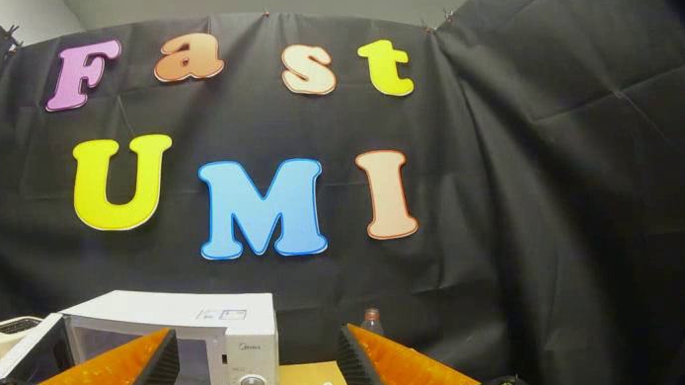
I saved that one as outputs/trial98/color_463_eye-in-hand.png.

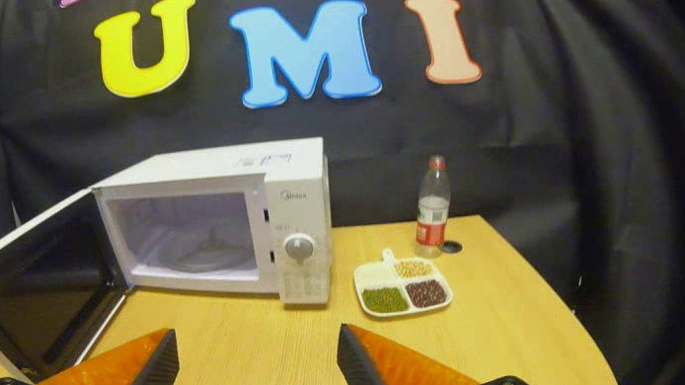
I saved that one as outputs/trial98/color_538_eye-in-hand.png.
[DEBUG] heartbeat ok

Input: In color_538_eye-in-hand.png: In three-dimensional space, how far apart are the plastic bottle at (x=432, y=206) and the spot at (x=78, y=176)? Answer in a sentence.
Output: The 3D distance between the plastic bottle at (x=432, y=206) and the spot at (x=78, y=176) comes to 96.1 centimetres.
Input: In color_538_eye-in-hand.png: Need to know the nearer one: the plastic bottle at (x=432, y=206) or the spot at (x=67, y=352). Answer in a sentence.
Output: Of the plastic bottle at (x=432, y=206) and the spot at (x=67, y=352), the lower depth value goes to the spot at (x=67, y=352).
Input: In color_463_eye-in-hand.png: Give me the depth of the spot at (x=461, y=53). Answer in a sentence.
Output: Measured from the camera, the spot at (x=461, y=53) is 104.9 centimetres away.
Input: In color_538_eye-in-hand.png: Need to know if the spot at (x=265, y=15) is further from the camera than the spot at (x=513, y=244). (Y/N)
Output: N
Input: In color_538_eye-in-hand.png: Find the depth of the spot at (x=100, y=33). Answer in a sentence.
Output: Relative to the camera, the spot at (x=100, y=33) sits at a depth of 59.6 centimetres.
